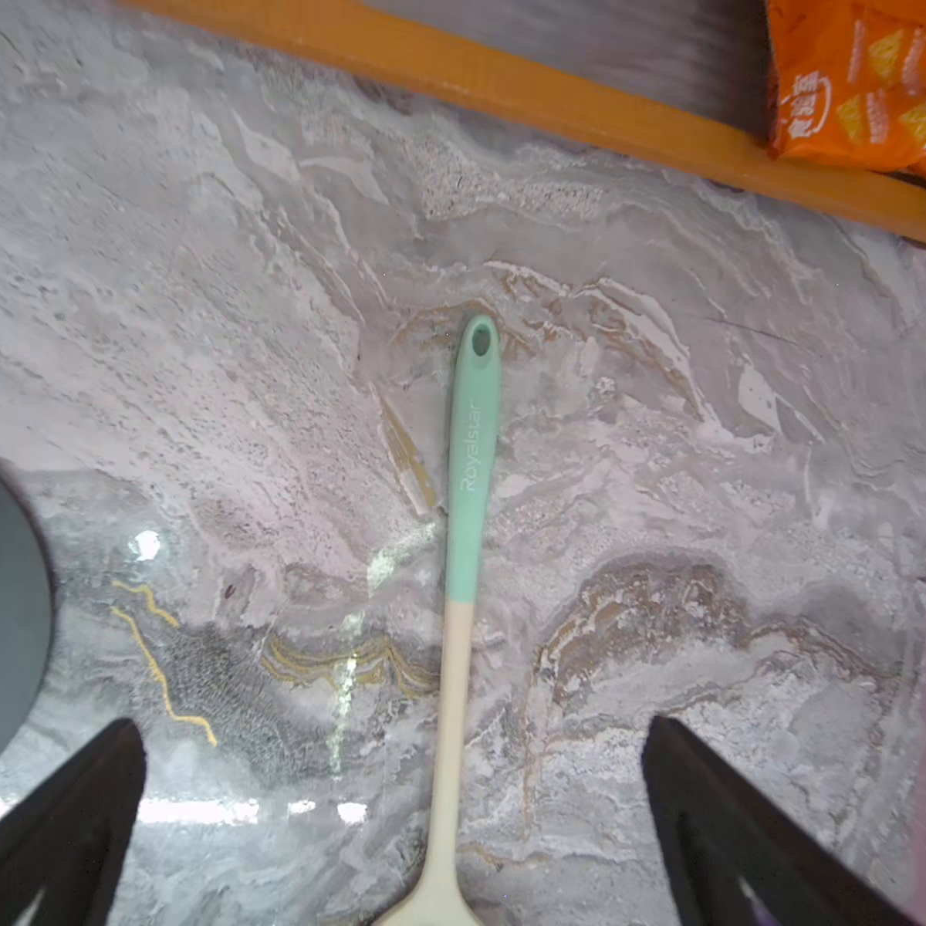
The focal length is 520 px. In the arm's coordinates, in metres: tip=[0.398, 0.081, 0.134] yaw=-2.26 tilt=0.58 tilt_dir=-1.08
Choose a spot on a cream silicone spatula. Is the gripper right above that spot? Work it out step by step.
Cream silicone spatula: at (473, 387)
Going straight down, the gripper lands at: (320, 607)
Offset right in the picture ≈ 0.064 m
Offset up in the picture ≈ 0.086 m
Picture right, in the arm's axes = (cos(yaw), sin(yaw)) = (cos(-2.26), sin(-2.26)) = (-0.636, -0.772)
Picture up, in the arm's axes = (-sin(yaw), cos(yaw)) = (0.772, -0.636)
Move = offset right × picture right + offset up × picture up = 0.064 × (-0.636, -0.772) + 0.086 × (0.772, -0.636) = (0.026, -0.104) m
New position = tip + move = (0.398, 0.081) + (0.026, -0.104) = (0.424, -0.023) m
Length of the move = √(0.026² + (-0.104)²) = 0.107 m
Lined up (within 0.02 m)? 0.107 ≥ 0.02, so no
